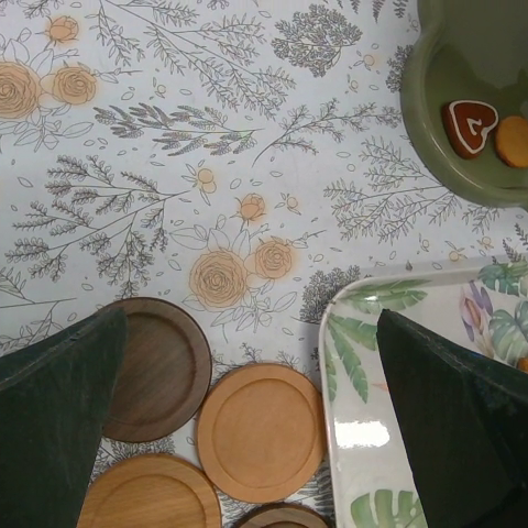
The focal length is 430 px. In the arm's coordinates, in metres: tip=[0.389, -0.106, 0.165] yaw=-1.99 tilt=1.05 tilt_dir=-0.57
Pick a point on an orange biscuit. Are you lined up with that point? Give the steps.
Orange biscuit: pixel (515, 138)
Going straight down, the gripper lands at: (202, 327)
Error right in the image ≈ 0.249 m
Error up in the image ≈ 0.155 m
Image right, in the arm's axes = (cos(yaw), sin(yaw)) = (cos(-1.99), sin(-1.99)) = (-0.407, -0.913)
Image up, in the arm's axes = (-sin(yaw), cos(yaw)) = (0.913, -0.407)
Move = error right × image right + error up × image up = 0.249 × (-0.407, -0.913) + 0.155 × (0.913, -0.407) = (0.040, -0.290) m
Target = tip + move = (0.389, -0.106) + (0.040, -0.290) = (0.429, -0.396) m
Distance to move = √(0.040² + (-0.290)²) = 0.293 m
Lined up (within 0.02 m)? 0.293 ≥ 0.02, so no
